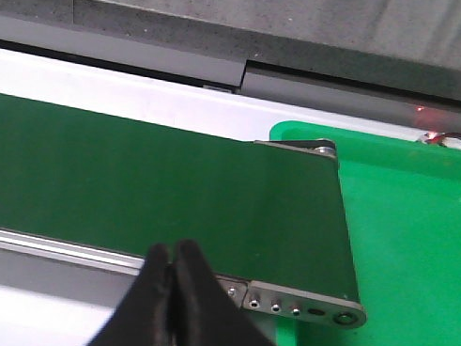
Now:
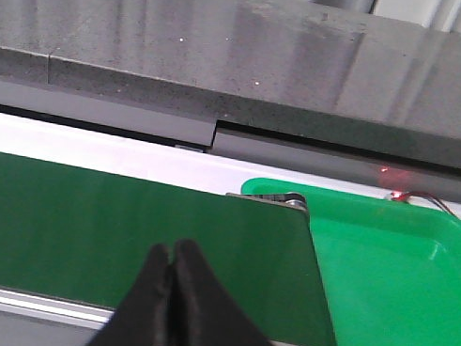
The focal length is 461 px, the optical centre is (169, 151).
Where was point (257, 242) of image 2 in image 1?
[284, 190]
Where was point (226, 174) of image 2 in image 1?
[255, 116]
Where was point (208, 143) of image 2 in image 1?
[238, 83]
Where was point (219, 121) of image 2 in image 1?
[248, 61]
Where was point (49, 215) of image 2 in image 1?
[80, 164]
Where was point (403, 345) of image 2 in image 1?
[425, 288]
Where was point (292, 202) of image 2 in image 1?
[321, 149]
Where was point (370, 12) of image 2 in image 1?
out of view
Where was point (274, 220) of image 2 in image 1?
[302, 168]
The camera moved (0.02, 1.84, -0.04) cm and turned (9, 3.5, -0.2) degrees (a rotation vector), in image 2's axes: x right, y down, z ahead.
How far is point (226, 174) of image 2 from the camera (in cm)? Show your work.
In image 1: (255, 116)
Lens distortion: small
With the camera's turn undone = (255, 116) rotated by (-9, -3.5, 0.2) degrees = (226, 189)
Shift in y = 189 - 174 = 15 px
Pixels from centre = 189 - 151 = 38 px
Depth = (focal length * move down - pixels from centre * move ahead) / shift = (461 * 1.84 - 38 * (-0.04)) / 15 = (848.24 - (-1.52)) / 15 = 849.76 / 15 = 56.7 cm
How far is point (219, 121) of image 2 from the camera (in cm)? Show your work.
In image 1: (248, 61)
Lens distortion: small
With the camera's turn undone = (248, 61) rotated by (-9, -3.5, 0.2) degrees = (218, 135)
Shift in y = 135 - 121 = 14 px
Pixels from centre = 135 - 151 = -16 px
Depth = (focal length * move down - pixels from centre * move ahead) / shift = (461 * 1.84 - (-16) * (-0.04)) / 14 = (848.24 - 0.64) / 14 = 847.6 / 14 = 60.5 cm
